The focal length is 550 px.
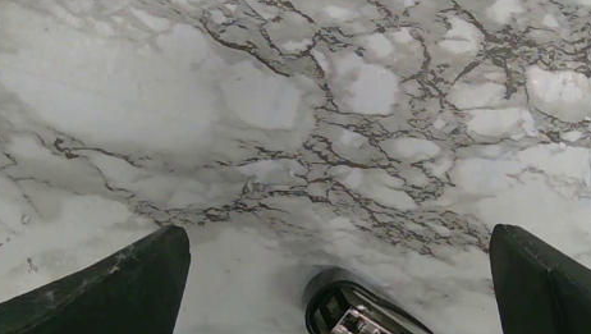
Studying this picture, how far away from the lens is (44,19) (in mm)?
207

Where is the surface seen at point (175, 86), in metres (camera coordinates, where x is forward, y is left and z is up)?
(0.217, 0.044, 0.030)

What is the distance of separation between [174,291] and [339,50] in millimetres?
122

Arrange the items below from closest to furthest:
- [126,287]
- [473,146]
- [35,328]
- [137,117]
[35,328] → [126,287] → [137,117] → [473,146]

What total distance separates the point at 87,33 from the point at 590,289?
0.610 ft

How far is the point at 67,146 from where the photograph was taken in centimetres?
21.6

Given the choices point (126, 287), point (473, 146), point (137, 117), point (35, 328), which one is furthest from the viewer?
point (473, 146)

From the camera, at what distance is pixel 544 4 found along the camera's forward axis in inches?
9.10

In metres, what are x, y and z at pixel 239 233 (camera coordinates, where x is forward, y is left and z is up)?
(0.231, 0.022, -0.027)

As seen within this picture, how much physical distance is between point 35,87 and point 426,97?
0.490 ft

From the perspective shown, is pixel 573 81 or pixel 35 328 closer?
pixel 35 328

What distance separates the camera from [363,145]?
9.10 inches

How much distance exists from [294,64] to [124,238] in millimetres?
95

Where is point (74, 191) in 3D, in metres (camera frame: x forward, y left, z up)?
(0.219, 0.081, -0.009)

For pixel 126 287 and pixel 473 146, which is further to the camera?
pixel 473 146

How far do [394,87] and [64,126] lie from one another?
0.13 metres

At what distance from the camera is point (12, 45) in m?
0.21

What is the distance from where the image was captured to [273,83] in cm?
22.2

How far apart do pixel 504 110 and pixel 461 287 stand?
8.4 centimetres

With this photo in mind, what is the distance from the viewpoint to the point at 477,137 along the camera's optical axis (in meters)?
0.24

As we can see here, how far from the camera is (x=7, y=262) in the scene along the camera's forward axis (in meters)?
0.22

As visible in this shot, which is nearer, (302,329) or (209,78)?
(209,78)

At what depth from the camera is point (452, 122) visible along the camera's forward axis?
0.23 m
